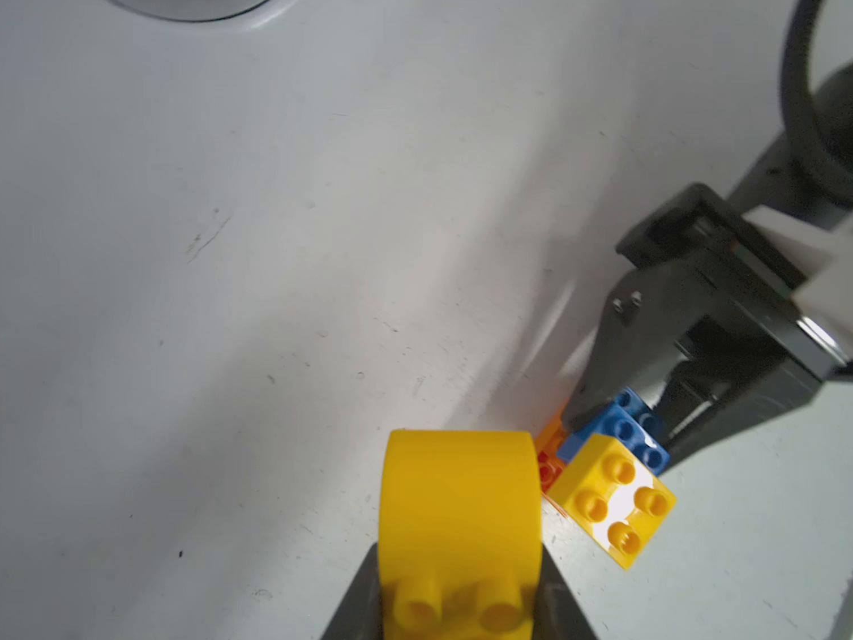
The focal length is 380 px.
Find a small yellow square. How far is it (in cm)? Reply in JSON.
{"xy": [610, 493], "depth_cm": 14.1}
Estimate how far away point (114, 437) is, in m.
0.192
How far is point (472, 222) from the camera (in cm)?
22.1
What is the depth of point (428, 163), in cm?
22.2
